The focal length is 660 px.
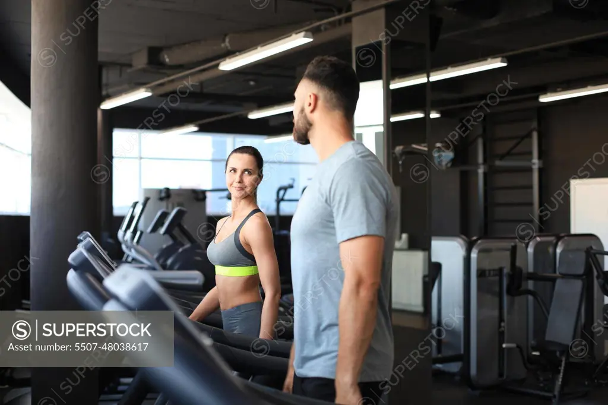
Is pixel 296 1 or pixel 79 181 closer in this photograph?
pixel 79 181

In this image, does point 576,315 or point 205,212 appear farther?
point 205,212

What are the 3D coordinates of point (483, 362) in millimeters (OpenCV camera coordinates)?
(1517, 1356, 5629)

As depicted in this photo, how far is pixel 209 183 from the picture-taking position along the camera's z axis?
13.4m

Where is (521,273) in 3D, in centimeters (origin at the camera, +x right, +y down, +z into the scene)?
(182, 59, 554)

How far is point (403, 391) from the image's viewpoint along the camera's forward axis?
5188 mm

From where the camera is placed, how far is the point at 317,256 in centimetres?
150

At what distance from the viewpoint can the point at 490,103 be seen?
11633 millimetres

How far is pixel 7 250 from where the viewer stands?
231 inches

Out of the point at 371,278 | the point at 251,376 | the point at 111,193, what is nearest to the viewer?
the point at 371,278

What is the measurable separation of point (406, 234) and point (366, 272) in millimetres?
4449

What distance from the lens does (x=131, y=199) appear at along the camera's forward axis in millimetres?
12992

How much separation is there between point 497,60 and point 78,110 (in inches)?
181

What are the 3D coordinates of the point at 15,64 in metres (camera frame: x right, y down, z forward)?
(-4.27, -2.04, 9.84)

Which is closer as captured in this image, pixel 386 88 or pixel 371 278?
pixel 371 278

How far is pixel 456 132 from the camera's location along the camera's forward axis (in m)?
13.3

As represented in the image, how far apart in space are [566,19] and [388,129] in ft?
12.8

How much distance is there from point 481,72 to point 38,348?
29.5ft

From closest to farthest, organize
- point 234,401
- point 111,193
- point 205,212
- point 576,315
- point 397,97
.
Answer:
1. point 234,401
2. point 576,315
3. point 397,97
4. point 205,212
5. point 111,193

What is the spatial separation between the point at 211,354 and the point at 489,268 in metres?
4.97

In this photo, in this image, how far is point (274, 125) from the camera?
48.6 feet

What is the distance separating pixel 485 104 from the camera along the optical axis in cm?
1181

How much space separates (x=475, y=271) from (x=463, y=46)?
467cm
